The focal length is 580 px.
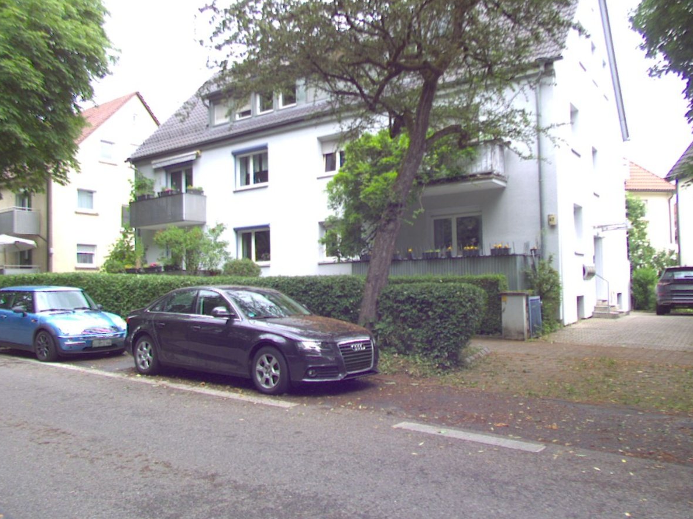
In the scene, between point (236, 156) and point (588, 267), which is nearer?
point (588, 267)

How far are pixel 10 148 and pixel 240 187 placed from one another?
9.15 m

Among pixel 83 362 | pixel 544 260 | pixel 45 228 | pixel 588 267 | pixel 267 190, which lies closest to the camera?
pixel 83 362

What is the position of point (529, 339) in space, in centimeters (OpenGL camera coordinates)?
(402, -171, -1288)

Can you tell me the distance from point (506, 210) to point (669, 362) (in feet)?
24.6

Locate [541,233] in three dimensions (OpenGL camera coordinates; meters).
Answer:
(5.18, 0.67, -15.57)

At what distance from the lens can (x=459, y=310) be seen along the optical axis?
29.8 ft

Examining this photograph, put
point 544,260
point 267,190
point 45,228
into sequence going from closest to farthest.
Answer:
point 544,260, point 267,190, point 45,228

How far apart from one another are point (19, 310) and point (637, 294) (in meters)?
28.9

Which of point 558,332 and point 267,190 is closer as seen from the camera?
point 558,332

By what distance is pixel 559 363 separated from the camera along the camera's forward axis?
31.3 ft

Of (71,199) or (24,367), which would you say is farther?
(71,199)

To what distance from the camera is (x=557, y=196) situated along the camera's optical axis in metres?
15.4

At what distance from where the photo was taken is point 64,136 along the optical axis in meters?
21.0

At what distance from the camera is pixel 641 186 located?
126 ft

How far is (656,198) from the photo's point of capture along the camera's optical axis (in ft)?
128

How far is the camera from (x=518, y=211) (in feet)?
52.6

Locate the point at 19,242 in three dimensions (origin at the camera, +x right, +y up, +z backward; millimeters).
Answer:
(-16069, 828, -28478)

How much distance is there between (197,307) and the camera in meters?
8.68

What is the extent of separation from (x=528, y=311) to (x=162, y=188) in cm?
1706

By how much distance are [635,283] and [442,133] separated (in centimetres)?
2132

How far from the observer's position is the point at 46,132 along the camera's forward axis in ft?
66.7

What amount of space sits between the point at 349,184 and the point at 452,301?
7.91m
